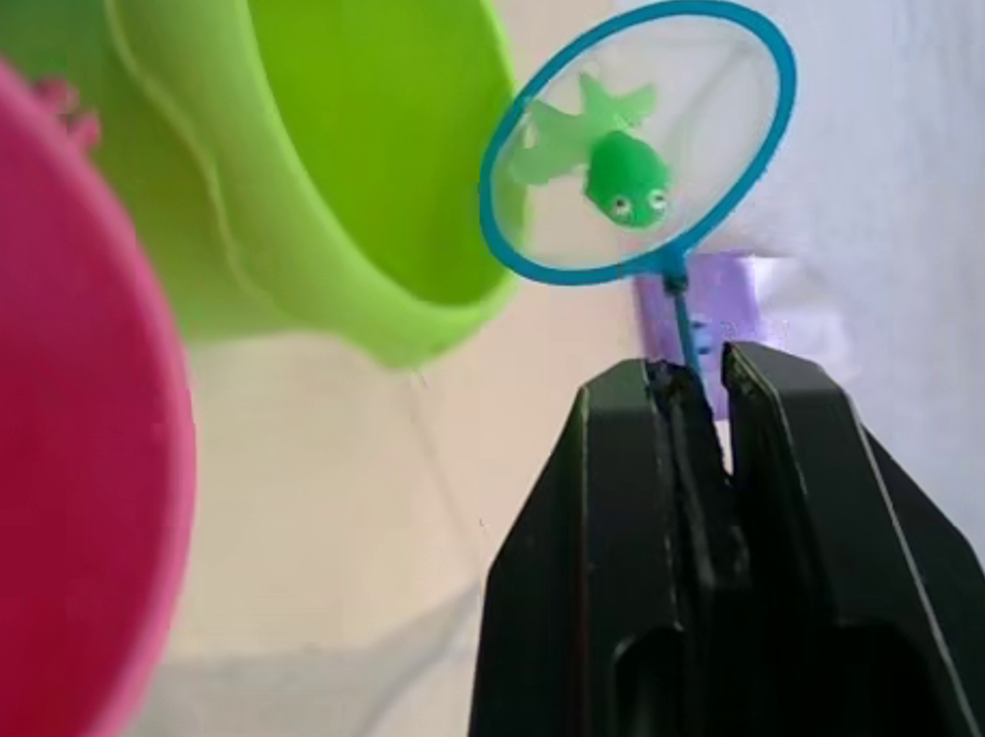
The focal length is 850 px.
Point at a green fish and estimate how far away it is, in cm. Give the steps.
Pixel: (624, 172)
Edge pixels: (529, 115), (668, 167)
Apparent span = sqrt((668 - 529)^2 + (167 - 115)^2) = 148 px
Actual span: about 3.2 cm
Depth = focal length * actual span / apparent span = 850 * 3.2 / 148 = 18.4 cm
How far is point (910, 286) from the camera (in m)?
0.661
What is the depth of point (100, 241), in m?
0.117
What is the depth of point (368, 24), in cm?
21.4
